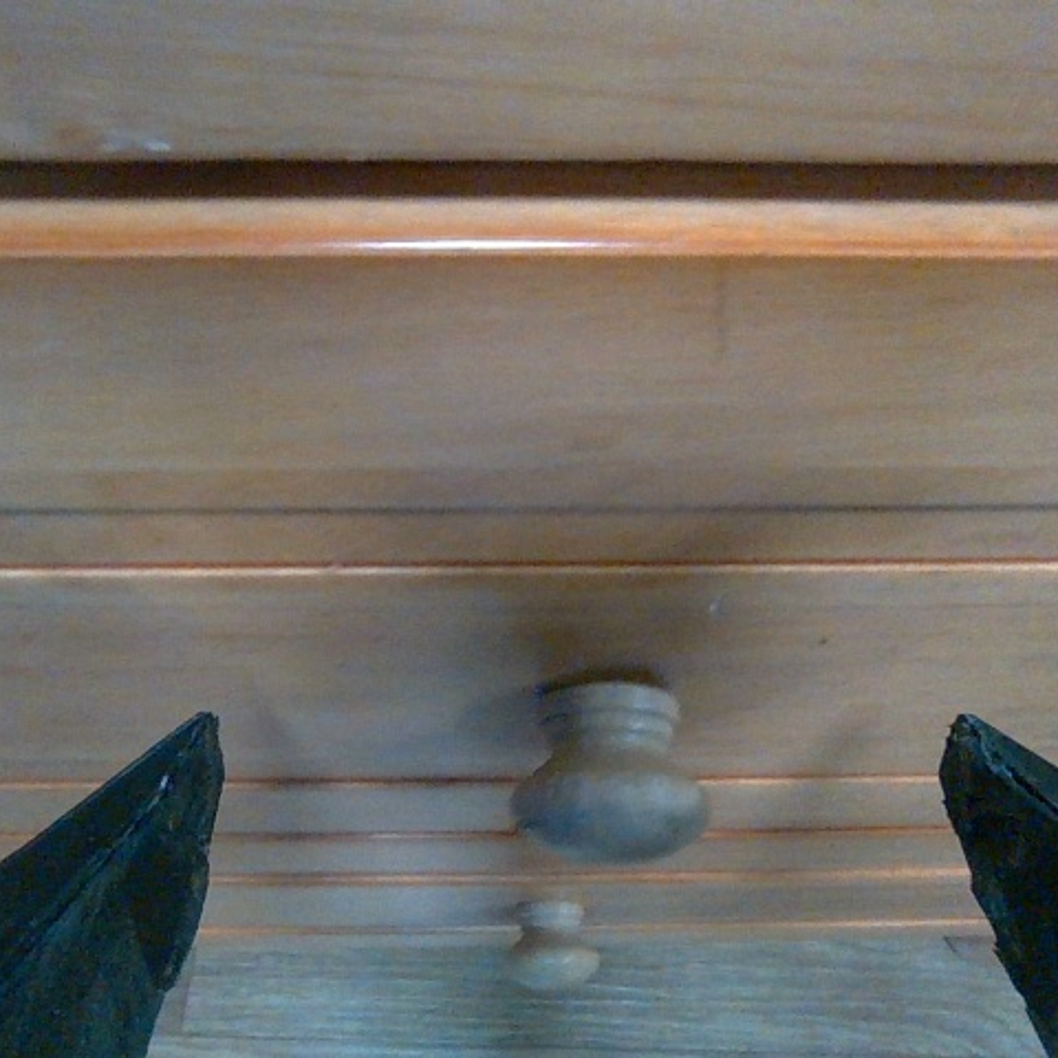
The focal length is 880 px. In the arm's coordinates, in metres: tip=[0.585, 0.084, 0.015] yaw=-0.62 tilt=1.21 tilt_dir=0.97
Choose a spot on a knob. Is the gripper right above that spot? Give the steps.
Knob: at (609, 772)
Where the gripper would land: (561, 736)
Gap right in the picture ≈ 0.006 m
Gap up in the picture ≈ -0.003 m
Picture right, in the arm's axes = (cos(yaw), sin(yaw)) = (cos(-0.62), sin(-0.62)) = (0.814, -0.581)
Picture up, in the arm's axes = (-sin(yaw), cos(yaw)) = (0.581, 0.814)
Move = gap right × picture right + gap up × picture up = 0.006 × (0.814, -0.581) + (-0.003) × (0.581, 0.814) = (0.003, -0.006) m
New position = tip + move = (0.585, 0.084) + (0.003, -0.006) = (0.588, 0.078) m
Length of the move = √(0.003² + (-0.006)²) = 0.007 m
Lined up (within 0.02 m)? 0.007 < 0.02, so yes
